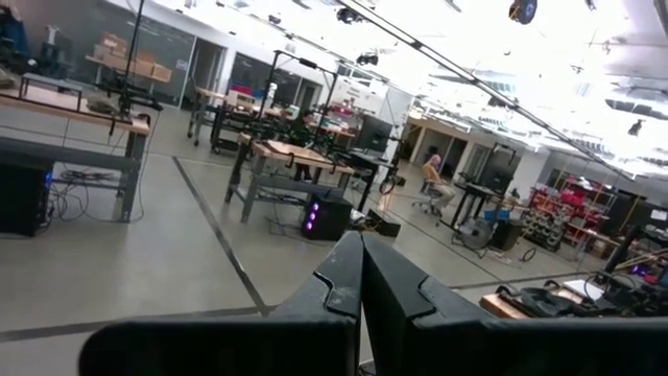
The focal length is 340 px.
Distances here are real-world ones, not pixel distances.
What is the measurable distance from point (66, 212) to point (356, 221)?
2830mm

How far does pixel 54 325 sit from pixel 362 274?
7.418 feet

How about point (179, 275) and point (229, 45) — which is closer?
point (179, 275)

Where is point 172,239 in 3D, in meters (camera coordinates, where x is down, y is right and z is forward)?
(0.400, -1.342, 2.761)

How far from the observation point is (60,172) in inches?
111.38

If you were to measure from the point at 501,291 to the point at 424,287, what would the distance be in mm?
1887

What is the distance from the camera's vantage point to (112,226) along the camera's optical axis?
2.673 metres

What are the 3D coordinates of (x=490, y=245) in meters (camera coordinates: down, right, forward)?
(0.837, 2.344, 5.129)

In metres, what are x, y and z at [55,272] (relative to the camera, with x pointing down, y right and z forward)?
(0.494, -1.710, 2.037)

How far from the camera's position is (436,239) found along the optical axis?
4717mm

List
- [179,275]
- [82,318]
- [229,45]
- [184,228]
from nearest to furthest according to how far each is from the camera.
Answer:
[82,318] → [179,275] → [184,228] → [229,45]

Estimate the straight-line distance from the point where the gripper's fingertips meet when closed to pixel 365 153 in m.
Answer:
3.997

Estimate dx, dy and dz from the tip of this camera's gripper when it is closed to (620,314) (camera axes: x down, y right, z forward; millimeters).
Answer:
(505, 1194, 1305)

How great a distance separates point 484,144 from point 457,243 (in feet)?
5.186

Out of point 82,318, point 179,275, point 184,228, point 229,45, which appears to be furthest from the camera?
point 229,45

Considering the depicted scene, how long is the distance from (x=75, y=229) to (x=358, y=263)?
3.117 meters

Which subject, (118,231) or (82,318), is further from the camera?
(118,231)

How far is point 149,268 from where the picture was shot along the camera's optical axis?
2332mm

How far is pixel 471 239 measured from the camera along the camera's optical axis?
4.930 meters

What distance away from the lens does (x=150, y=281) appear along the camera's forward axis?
220.6 centimetres

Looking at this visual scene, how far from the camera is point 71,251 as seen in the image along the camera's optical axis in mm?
2250

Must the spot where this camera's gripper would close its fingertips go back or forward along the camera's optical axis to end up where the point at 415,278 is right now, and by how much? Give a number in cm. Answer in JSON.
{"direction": "back", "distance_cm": 3.8}

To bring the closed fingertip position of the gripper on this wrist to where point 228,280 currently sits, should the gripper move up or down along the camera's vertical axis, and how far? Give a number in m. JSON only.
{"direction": "down", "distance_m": 0.640}

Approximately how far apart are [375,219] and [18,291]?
10.961 feet

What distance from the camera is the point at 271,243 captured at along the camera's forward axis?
3.241 m

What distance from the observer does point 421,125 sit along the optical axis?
521.3 centimetres

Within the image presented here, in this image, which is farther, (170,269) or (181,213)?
(181,213)
